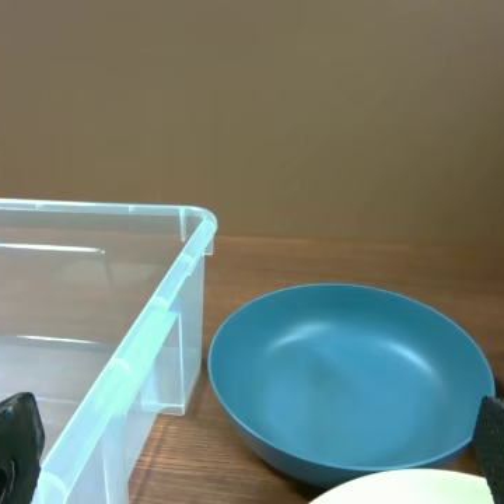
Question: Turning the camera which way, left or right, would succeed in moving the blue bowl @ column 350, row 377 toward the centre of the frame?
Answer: right

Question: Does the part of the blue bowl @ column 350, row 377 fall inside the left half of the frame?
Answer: no

